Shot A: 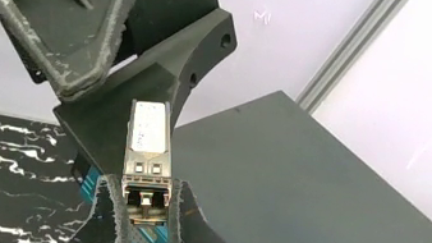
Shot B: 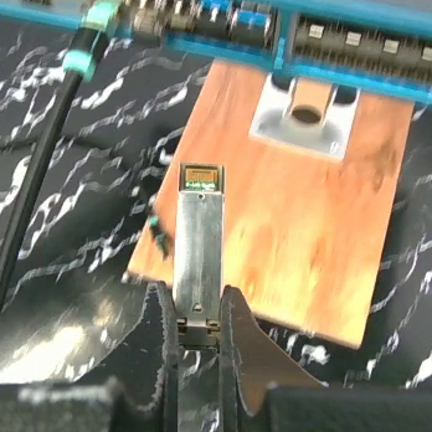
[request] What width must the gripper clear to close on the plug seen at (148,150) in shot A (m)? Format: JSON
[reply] {"value_m": 0.013}
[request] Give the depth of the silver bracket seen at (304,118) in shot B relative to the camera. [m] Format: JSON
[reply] {"value_m": 0.450}
